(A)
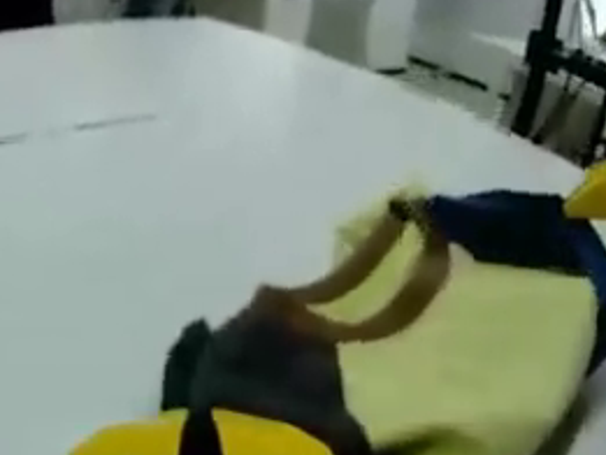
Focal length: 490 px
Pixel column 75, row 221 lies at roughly 0.32 m from the camera.
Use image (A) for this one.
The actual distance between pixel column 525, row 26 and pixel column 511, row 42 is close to 2.39 m.
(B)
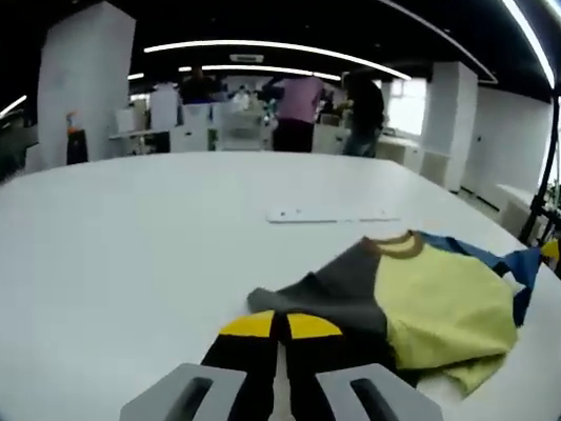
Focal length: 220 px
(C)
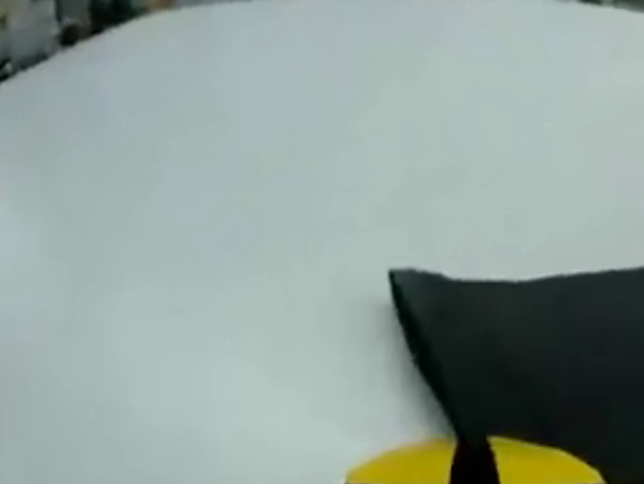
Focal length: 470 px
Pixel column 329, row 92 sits 0.40 m from the camera.
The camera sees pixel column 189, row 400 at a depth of 0.16 m.
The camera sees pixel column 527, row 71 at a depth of 0.39 m.
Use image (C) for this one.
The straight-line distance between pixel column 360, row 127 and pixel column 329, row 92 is 0.09 m.
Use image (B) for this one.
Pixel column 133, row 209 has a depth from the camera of 0.40 m.
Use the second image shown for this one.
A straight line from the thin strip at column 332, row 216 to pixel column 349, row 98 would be 2.01 m long.
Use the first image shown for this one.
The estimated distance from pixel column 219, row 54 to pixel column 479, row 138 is 0.45 m.
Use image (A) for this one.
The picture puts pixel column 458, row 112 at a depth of 0.74 m.
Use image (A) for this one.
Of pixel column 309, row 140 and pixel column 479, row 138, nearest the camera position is pixel column 309, row 140.
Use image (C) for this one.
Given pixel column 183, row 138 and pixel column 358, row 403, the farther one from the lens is pixel column 183, row 138.
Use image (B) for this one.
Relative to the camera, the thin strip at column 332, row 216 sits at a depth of 0.43 m.
